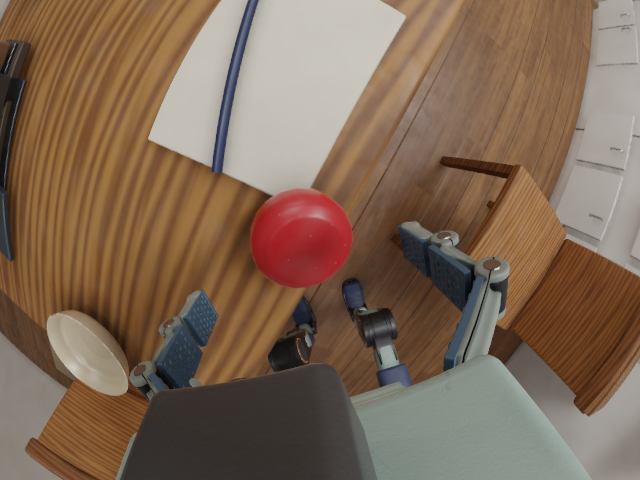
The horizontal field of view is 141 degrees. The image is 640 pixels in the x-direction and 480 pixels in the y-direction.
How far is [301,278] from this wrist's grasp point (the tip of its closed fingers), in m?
0.073

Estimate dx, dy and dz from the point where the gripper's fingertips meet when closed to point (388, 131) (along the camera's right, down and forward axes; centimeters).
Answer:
(8.5, -14.0, 8.7)

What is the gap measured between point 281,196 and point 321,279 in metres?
0.088

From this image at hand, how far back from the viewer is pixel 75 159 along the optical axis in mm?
219

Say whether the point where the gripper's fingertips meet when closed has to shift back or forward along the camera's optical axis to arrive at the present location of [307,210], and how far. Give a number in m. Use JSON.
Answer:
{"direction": "forward", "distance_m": 0.046}

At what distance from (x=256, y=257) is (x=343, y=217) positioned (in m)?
0.086

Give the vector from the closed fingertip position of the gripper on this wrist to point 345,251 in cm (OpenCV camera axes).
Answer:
(3.5, -1.2, 7.5)

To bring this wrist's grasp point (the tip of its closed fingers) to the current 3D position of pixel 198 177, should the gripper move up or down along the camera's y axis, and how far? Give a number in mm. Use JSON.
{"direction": "up", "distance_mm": 90}

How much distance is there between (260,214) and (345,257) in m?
0.090

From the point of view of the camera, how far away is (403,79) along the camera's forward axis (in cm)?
23.8

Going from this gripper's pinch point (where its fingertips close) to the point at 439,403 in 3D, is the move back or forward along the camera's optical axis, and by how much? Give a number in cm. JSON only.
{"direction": "back", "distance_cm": 13.3}

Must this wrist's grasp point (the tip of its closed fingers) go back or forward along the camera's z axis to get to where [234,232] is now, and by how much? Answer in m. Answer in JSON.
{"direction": "forward", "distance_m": 0.107}

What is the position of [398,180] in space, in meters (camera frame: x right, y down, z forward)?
(0.319, -0.242, 1.009)

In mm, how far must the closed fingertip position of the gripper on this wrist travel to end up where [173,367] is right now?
99

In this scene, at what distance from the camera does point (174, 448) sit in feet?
0.068

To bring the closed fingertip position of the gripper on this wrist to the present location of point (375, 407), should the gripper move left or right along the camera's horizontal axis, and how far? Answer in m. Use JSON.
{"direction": "right", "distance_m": 0.022}

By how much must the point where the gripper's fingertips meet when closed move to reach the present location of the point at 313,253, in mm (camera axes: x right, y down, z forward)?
(6, -11, 59)

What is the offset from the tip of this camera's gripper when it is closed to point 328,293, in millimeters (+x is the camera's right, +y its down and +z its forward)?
(49, 216, 978)

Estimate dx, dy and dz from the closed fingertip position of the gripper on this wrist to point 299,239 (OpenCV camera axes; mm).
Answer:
(-6, -23, 51)

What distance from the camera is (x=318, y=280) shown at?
25.0cm
